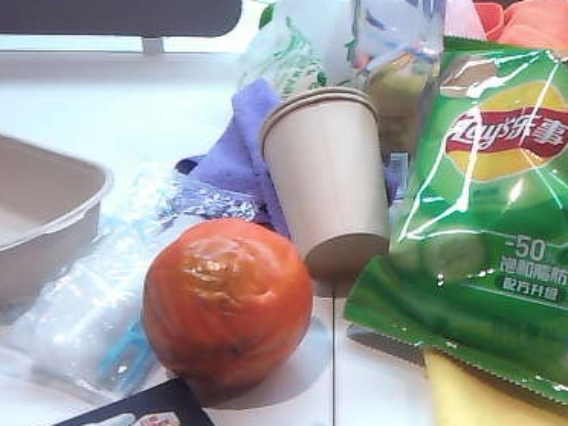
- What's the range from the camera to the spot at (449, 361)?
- approximately 32.7 cm
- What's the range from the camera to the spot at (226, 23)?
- approximately 73.4 cm
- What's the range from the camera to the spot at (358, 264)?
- approximately 39.0 cm
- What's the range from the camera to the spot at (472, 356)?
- approximately 32.0 cm
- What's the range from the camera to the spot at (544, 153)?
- approximately 31.7 cm
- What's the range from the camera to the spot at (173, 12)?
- approximately 72.9 cm
